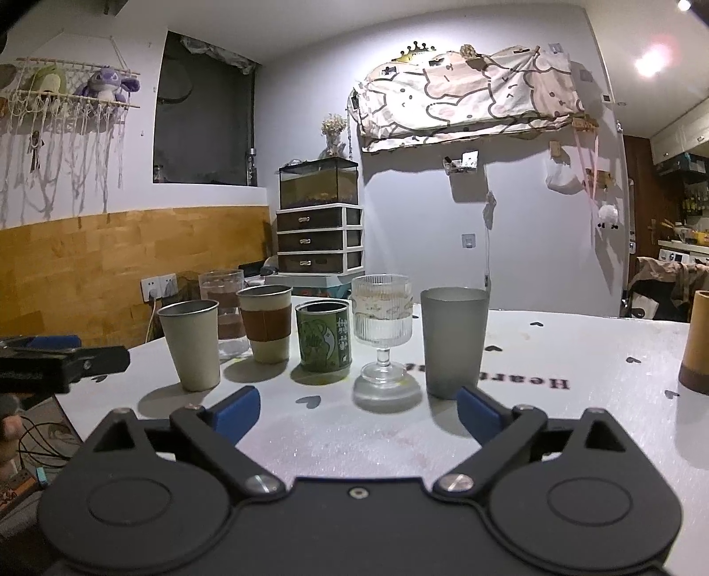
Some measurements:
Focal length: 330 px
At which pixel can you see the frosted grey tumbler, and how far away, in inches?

(452, 341), 13 inches

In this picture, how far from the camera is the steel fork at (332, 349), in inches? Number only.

no steel fork in view

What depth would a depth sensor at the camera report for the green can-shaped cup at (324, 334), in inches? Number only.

16

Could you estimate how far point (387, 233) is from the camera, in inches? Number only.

55

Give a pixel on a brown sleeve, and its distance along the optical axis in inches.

(265, 323), 17 inches

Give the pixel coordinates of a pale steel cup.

(191, 344)

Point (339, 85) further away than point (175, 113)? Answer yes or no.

yes

